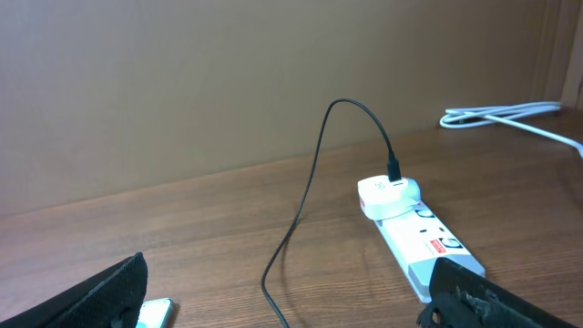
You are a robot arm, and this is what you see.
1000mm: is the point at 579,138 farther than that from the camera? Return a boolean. false
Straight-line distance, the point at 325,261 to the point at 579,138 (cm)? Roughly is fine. about 47cm
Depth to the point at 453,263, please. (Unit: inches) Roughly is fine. about 3in
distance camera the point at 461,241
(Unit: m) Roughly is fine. about 0.33m
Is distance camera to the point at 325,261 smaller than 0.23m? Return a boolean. false
